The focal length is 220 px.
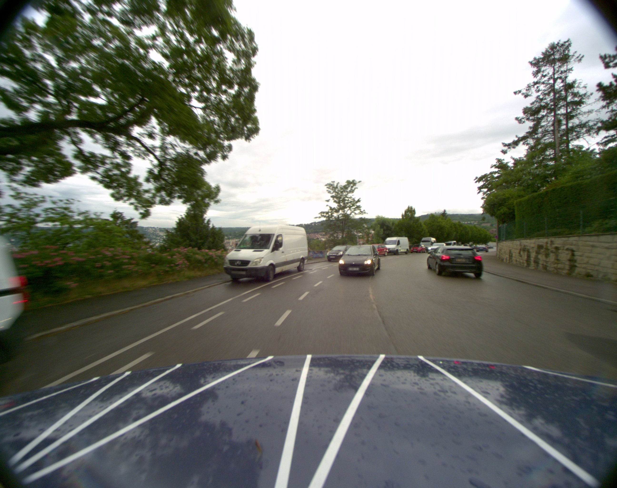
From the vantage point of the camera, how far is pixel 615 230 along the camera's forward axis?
7.96 meters

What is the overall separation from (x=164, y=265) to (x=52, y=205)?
62.7 ft

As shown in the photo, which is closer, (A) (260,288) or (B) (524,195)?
(A) (260,288)

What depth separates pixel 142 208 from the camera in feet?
40.4

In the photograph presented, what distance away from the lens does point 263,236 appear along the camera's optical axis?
10.00m

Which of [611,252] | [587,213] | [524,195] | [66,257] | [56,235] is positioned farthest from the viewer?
[56,235]

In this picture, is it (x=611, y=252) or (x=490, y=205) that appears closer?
(x=611, y=252)

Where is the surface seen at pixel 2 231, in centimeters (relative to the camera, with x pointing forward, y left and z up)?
(1623, 2302, 114)

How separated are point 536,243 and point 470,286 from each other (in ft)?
22.6

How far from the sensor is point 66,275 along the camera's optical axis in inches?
230

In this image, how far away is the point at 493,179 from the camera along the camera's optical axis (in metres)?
21.2

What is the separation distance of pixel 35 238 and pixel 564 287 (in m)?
31.9

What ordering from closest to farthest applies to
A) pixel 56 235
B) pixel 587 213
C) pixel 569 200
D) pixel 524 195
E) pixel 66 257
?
pixel 66 257, pixel 587 213, pixel 569 200, pixel 524 195, pixel 56 235

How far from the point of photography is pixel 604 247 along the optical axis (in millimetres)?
8059

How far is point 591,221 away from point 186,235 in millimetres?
25541

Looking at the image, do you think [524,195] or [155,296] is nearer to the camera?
[155,296]

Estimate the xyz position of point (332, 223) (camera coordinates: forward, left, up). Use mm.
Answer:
(34121, -3553, 3545)

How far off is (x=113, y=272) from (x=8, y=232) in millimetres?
21864

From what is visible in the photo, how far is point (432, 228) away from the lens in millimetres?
49192

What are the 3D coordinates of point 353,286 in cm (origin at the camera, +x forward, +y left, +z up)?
(859, -172, -159)

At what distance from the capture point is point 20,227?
16.5m

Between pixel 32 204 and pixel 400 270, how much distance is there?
96.9 ft

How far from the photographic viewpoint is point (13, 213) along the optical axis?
16587mm
